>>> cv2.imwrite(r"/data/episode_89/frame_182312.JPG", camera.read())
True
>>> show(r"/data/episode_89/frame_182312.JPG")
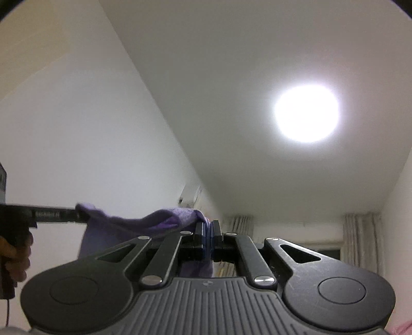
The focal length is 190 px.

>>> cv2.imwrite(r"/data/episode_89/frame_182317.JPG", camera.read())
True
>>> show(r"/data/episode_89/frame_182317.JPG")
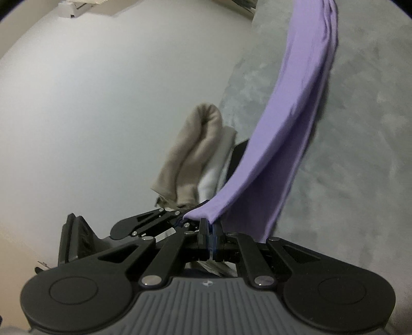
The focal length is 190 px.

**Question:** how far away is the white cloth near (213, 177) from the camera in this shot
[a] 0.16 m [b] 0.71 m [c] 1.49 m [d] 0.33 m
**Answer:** d

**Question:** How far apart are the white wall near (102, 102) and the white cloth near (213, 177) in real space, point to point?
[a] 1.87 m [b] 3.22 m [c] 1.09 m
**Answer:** c

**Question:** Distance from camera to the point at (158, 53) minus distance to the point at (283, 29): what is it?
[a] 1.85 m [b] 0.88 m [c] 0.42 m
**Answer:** b

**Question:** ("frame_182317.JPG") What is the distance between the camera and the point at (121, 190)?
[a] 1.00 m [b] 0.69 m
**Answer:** a

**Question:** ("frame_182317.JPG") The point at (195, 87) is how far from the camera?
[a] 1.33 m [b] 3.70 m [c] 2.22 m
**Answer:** a

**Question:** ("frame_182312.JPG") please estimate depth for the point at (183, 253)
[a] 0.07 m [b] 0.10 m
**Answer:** b

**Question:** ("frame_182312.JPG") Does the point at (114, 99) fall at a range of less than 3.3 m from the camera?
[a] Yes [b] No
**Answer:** a

